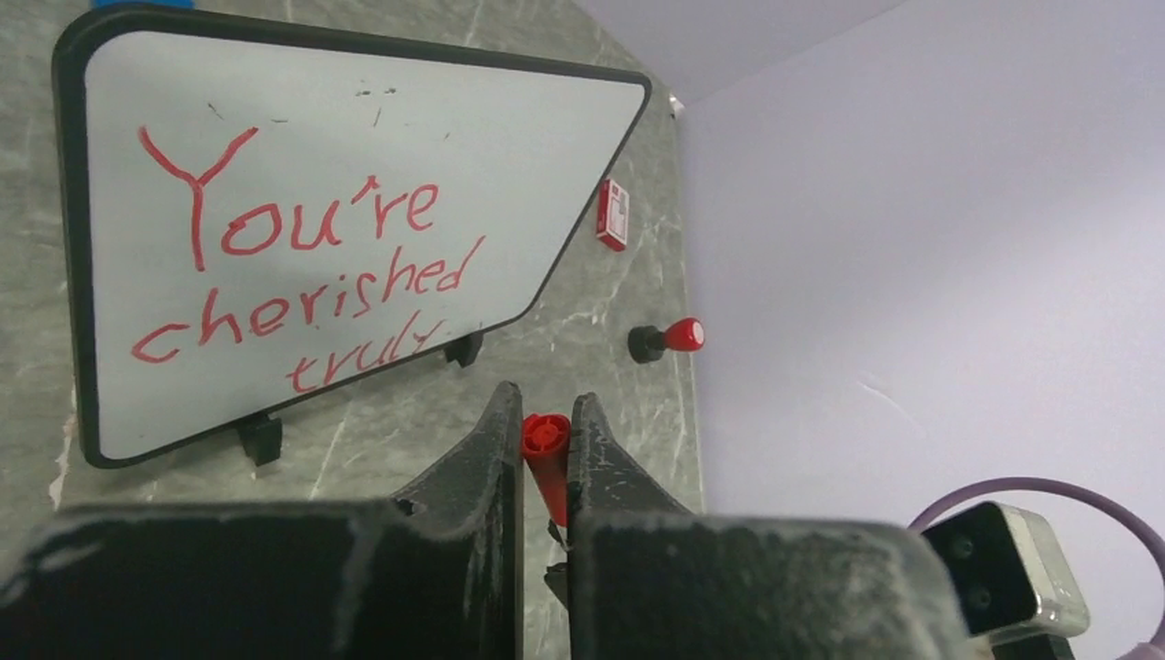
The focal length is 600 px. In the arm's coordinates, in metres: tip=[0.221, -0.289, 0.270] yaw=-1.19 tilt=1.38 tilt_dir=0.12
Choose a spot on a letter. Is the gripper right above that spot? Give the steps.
Letter: pixel (139, 354)
Where the gripper would land: (165, 474)
Error right in the image ≈ -0.045 m
Error up in the image ≈ 0.035 m
Image right, in the arm's axes = (cos(yaw), sin(yaw)) = (cos(-1.19), sin(-1.19)) = (0.372, -0.928)
Image up, in the arm's axes = (-sin(yaw), cos(yaw)) = (0.928, 0.372)
Move = error right × image right + error up × image up = -0.045 × (0.372, -0.928) + 0.035 × (0.928, 0.372) = (0.016, 0.055) m
New position = tip + move = (0.221, -0.289) + (0.016, 0.055) = (0.237, -0.234) m
Length of the move = √(0.016² + 0.055²) = 0.057 m
Lined up (within 0.02 m)? 0.057 ≥ 0.02, so no
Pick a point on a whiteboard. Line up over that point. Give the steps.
Whiteboard: pixel (333, 182)
Where the gripper would land: (165, 474)
Error right in the image ≈ -0.013 m, ignoring height (the point only appears right of the landing spot because of the viewpoint)
Error up in the image ≈ 0.105 m
Image right, in the arm's axes = (cos(yaw), sin(yaw)) = (cos(-1.19), sin(-1.19)) = (0.372, -0.928)
Image up, in the arm's axes = (-sin(yaw), cos(yaw)) = (0.928, 0.372)
Move = error right × image right + error up × image up = -0.013 × (0.372, -0.928) + 0.105 × (0.928, 0.372) = (0.093, 0.051) m
New position = tip + move = (0.221, -0.289) + (0.093, 0.051) = (0.314, -0.238) m
Length of the move = √(0.093² + 0.051²) = 0.106 m
Already lined up (within 0.02 m)? 0.106 ≥ 0.02, so no
